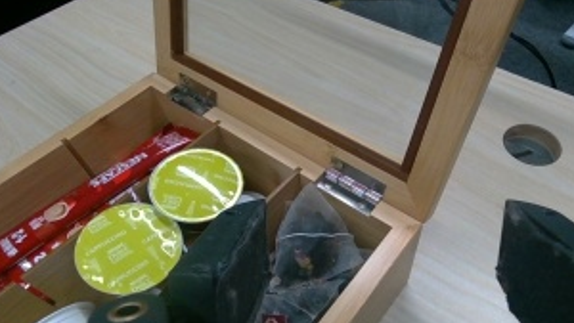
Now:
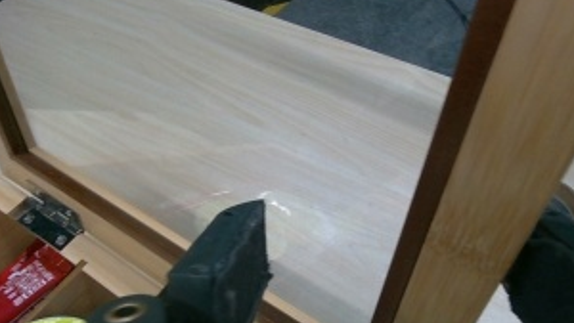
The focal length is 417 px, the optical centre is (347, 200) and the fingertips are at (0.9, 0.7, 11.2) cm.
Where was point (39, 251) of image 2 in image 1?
[175, 127]
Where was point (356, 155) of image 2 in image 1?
[385, 99]
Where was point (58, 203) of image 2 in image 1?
[200, 86]
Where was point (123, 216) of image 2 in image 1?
[249, 90]
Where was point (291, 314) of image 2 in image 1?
[361, 142]
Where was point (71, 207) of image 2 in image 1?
[210, 87]
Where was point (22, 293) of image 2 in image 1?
[169, 145]
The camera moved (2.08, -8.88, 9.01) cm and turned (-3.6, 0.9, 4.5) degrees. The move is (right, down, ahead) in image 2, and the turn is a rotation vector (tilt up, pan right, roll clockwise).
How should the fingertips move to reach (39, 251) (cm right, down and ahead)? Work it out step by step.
Same point in image 1: (175, 127)
Lens distortion: small
Corrected for the turn = (175, 127) rotated by (3.6, -0.9, -4.5) degrees = (159, 113)
Shift in y = 113 - 251 = -138 px
Pixels from centre = 113 - 200 = -87 px
Depth = (focal length * move down - pixels from centre * move ahead) / shift = (417 * (-8.88) - (-87) * 9.01) / (-138) = (-3702.96 - (-783.87)) / (-138) = -2919.09 / (-138) = 21.2 cm
Right of the camera = (x - centre x) * depth / focal length = (39 - 347) * 21.2 / 417 = -15.7 cm
Down from the camera = (y - centre y) * depth / focal length = (251 - 200) * 21.2 / 417 = 2.6 cm
From the fingertips = (right, down, depth) - fingertips = (-15.7, 2.6, 21.2) - (0.9, 0.7, 11.2) = (-16.6, 1.9, 10.0) cm
Is that point where the fingertips would close? no
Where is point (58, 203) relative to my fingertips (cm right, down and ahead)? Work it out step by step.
Same point in image 1: (200, 86)
Lens distortion: small
Corrected for the turn = (200, 86) rotated by (3.6, -0.9, -4.5) degrees = (180, 69)
Shift in y = 69 - 203 = -134 px
Pixels from centre = 69 - 200 = -131 px
Depth = (focal length * move down - pixels from centre * move ahead) / shift = (417 * (-8.88) - (-131) * 9.01) / (-134) = (-3702.96 - (-1180.31)) / (-134) = -2522.65 / (-134) = 18.8 cm
Right of the camera ~ -13.2 cm
Down from the camera ~ 0.1 cm
From the fingertips = (right, down, depth) - fingertips = (-13.2, 0.1, 18.8) - (0.9, 0.7, 11.2) = (-14.1, -0.6, 7.6) cm
Is that point where the fingertips would close? no
